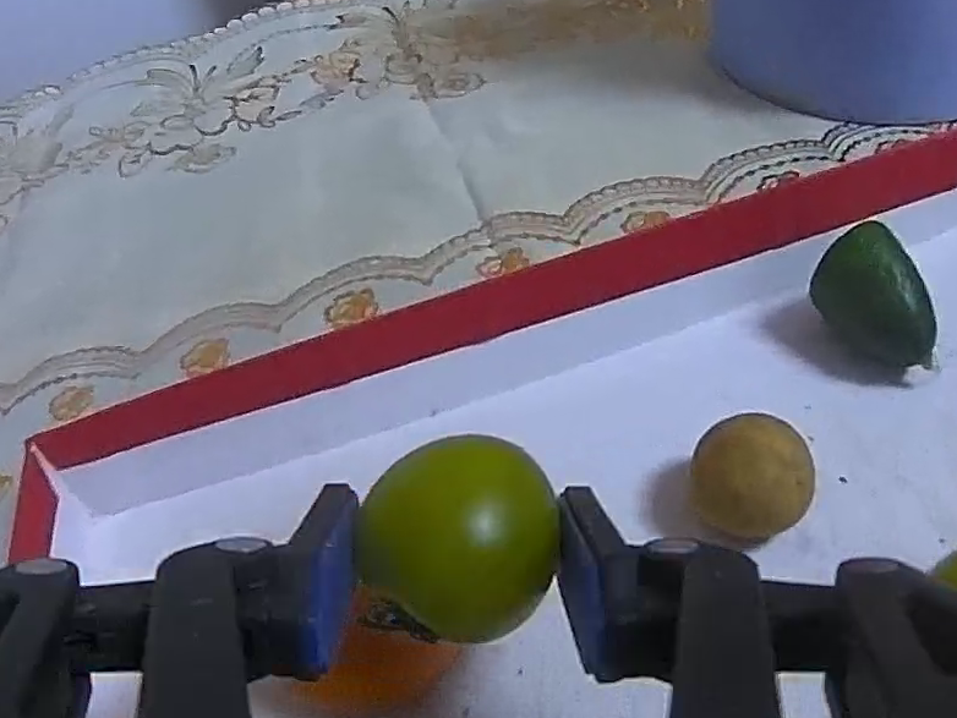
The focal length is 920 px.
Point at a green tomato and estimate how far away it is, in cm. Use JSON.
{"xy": [460, 535], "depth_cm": 13.0}
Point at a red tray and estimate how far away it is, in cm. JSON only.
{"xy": [488, 294], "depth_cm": 24.7}
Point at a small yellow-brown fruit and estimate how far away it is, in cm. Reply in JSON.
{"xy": [752, 473], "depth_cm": 19.3}
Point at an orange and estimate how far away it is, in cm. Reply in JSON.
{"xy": [372, 667], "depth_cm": 17.5}
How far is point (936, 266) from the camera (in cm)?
25.8
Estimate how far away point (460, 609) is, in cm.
13.0
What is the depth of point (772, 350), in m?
0.248
